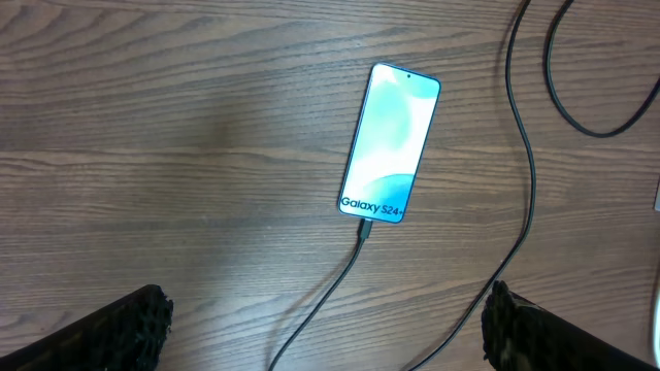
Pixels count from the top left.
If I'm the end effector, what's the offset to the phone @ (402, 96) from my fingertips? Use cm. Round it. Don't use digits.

seven centimetres to the right, zero centimetres up, twenty-seven centimetres forward

